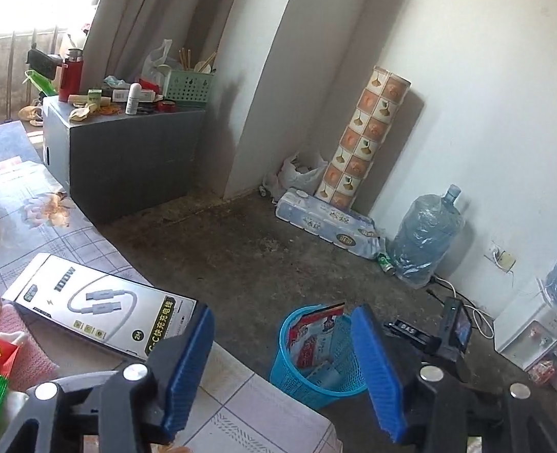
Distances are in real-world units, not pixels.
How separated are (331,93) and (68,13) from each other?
5.687ft

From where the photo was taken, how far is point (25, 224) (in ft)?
1.096

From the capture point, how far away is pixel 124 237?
102.5cm

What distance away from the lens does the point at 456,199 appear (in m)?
1.378

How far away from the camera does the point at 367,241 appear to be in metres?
1.384

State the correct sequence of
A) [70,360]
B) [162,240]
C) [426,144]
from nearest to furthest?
[70,360], [162,240], [426,144]

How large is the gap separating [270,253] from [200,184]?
1.679ft

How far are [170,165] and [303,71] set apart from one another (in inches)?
28.38

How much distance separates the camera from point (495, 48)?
1040 mm

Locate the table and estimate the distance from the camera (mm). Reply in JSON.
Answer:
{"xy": [258, 446], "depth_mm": 234}

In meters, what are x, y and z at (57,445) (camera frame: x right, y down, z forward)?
(-0.051, 0.050, 0.046)

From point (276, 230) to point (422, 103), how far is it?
37.10 inches

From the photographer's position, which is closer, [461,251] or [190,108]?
[190,108]

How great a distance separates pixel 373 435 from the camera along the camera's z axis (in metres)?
0.719

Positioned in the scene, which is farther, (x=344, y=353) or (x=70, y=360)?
(x=344, y=353)

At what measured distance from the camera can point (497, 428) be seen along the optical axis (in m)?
0.055

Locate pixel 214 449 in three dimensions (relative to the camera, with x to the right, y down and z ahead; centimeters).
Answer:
(-5.5, 19.2, 21.9)

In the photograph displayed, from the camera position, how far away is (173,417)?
66mm
